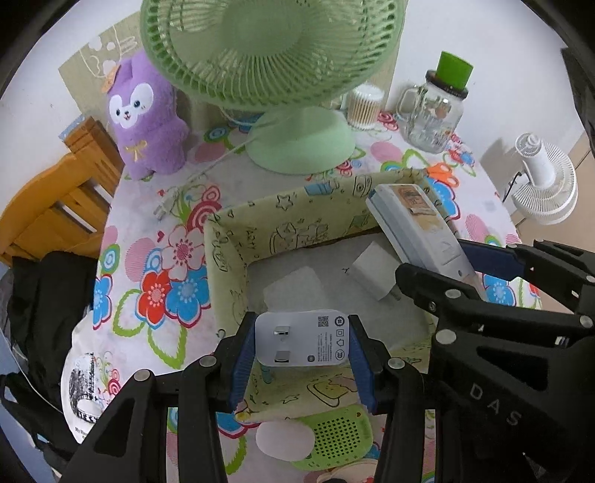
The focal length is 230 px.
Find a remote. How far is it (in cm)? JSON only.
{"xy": [417, 230], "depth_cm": 11.2}
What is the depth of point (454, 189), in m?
0.29
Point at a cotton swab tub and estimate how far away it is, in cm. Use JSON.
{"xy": [364, 106], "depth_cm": 30.1}
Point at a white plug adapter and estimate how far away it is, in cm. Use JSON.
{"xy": [302, 339], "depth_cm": 10.5}
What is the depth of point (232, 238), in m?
0.19
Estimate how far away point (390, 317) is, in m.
0.22
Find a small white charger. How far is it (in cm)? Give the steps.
Location: (376, 273)
Edge pixels: (363, 286), (391, 255)
Span in pixels = sqrt((391 - 363)^2 + (286 - 255)^2) = 42 px
Actual span ≈ 4.2 cm
Distance from the camera = focal length * actual span / span in pixels = 230 * 4.2 / 42 = 23.0 cm
